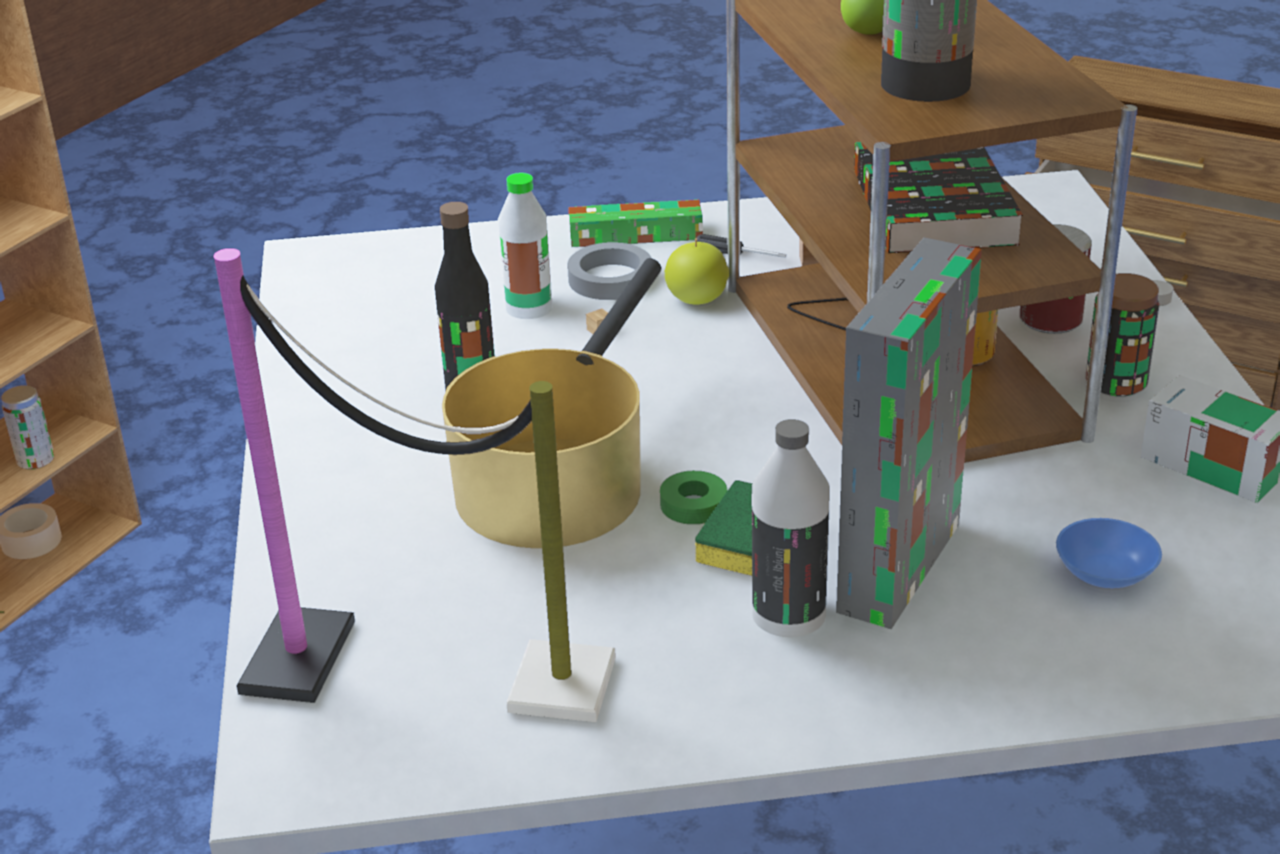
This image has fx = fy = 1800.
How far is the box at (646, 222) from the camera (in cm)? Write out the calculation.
True size ≈ 17.1 cm
Endpoints: (569, 227), (702, 219)
Size in pixels = √((702 - 569)² + (227 - 219)²) = 133 px
Distance = focal length × true size / size in pixels = 1800 × 17.1 / 133 = 231.4 cm
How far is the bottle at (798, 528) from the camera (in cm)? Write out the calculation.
True size ≈ 6.8 cm
Endpoints: (752, 528), (828, 528)
Size in pixels = 828 - 752 = 76 px
Distance = focal length × true size / size in pixels = 1800 × 6.8 / 76 = 161.1 cm
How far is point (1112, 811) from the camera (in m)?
2.660
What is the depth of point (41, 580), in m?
3.200
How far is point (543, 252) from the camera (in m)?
2.137
